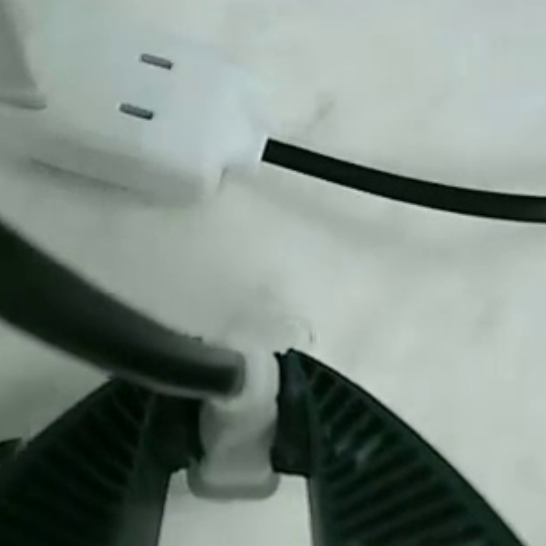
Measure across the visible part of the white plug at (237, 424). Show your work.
Actual span ≈ 1.1 cm
Opposite edges: (200, 424), (275, 424)
Span in pixels = 275 - 200 = 75 px
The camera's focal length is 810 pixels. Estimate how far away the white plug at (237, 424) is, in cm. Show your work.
Distance from the camera = focal length * actual span / span in pixels = 810 * 1.1 / 75 = 11.9 cm
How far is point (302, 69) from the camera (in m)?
0.183
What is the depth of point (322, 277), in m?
0.169
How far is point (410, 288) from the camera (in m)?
0.171
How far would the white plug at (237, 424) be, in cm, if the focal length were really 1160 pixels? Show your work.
Distance from the camera = focal length * actual span / span in pixels = 1160 * 1.1 / 75 = 17.0 cm
